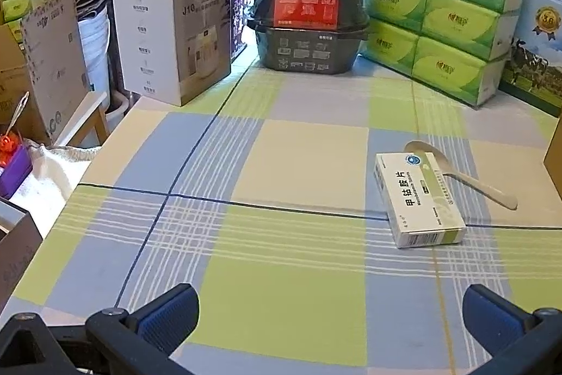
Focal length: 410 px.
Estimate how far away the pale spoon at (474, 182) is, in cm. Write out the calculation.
Actual size ≈ 15.5 cm
Endpoints: (408, 142), (517, 208)
Apparent size = √((517 − 408)² + (208 − 142)²) = 127 px
Distance from the camera = focal length × actual size / apparent size = 410 × 15.5 / 127 = 50.0 cm
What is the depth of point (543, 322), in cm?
8.8
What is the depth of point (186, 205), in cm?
41.7
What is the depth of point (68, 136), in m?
1.055
